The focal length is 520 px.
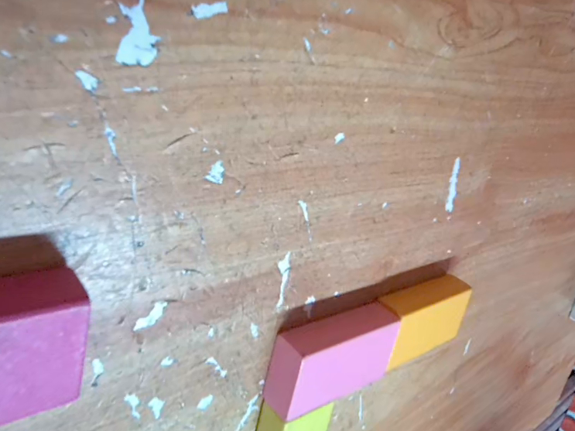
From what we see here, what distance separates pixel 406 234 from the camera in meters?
0.236

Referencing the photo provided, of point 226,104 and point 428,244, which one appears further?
point 428,244

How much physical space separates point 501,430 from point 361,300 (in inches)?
13.23

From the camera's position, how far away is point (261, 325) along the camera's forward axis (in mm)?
191

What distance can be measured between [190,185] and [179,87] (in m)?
0.027

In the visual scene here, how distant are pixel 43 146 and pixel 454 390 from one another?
32.2 cm

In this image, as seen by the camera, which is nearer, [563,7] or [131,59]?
[131,59]

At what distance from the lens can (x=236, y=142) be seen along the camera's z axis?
0.148 meters

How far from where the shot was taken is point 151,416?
0.562 feet

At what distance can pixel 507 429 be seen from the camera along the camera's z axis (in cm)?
50.0

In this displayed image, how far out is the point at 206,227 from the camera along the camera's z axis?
15.3 centimetres

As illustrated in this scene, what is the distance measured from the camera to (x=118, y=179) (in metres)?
0.127

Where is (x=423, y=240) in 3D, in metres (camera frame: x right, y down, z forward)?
(0.062, 0.010, 0.248)

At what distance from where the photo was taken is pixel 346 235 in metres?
0.204

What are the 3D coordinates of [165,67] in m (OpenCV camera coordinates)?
(-0.030, -0.034, 0.123)

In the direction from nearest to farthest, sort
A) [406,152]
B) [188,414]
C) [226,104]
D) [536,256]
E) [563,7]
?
[226,104], [188,414], [406,152], [563,7], [536,256]

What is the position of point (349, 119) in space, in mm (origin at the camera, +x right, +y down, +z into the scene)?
(21, -31, 177)

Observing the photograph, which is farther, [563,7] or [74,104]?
[563,7]

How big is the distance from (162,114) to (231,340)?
0.086 m

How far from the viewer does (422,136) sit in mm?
212

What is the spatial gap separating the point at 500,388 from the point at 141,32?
0.409m

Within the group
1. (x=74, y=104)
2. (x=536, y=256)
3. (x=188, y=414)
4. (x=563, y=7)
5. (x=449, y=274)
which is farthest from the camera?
(x=536, y=256)

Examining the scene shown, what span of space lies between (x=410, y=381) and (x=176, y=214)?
0.682 feet
